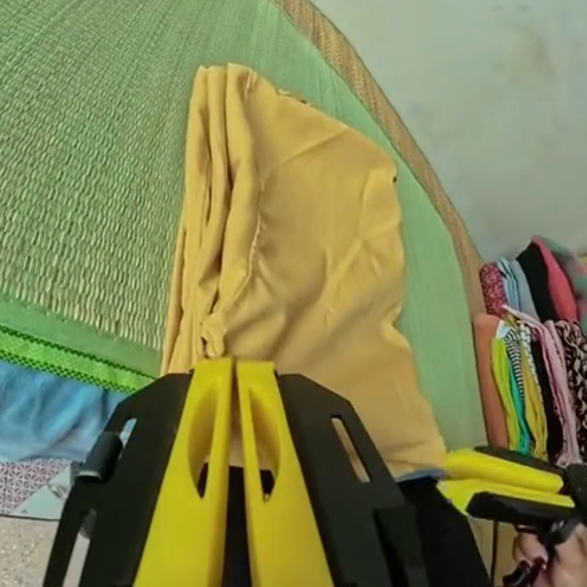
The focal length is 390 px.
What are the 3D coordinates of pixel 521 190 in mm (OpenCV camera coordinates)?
(1251, -603, 1973)

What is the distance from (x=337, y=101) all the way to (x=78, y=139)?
81.3 cm

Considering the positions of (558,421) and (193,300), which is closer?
(193,300)

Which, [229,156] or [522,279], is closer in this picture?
[229,156]

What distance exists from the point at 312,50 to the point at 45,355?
1063 mm

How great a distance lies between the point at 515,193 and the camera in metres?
2.00

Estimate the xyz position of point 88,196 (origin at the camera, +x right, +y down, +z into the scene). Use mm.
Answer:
(-157, -82, 278)

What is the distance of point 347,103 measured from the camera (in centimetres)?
102.3

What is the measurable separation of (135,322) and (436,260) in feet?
3.77

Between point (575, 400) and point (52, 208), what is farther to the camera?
point (575, 400)

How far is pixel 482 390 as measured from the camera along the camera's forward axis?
1.29 meters

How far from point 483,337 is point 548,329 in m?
0.25

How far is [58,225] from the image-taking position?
0.25m

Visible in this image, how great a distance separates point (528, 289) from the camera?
1898 mm

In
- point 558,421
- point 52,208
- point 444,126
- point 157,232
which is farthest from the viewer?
point 444,126

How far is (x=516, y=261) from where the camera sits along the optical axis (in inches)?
80.07

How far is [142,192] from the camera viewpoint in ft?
1.08

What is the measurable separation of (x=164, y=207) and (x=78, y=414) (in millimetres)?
198

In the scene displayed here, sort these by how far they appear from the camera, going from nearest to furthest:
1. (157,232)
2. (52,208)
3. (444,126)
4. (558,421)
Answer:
(52,208), (157,232), (558,421), (444,126)

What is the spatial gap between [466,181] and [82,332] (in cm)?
211.2

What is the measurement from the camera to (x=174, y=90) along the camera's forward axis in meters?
0.43

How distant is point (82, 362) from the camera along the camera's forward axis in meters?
0.23

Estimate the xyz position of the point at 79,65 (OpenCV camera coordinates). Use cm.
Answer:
(-19.7, -23.7, 32.1)
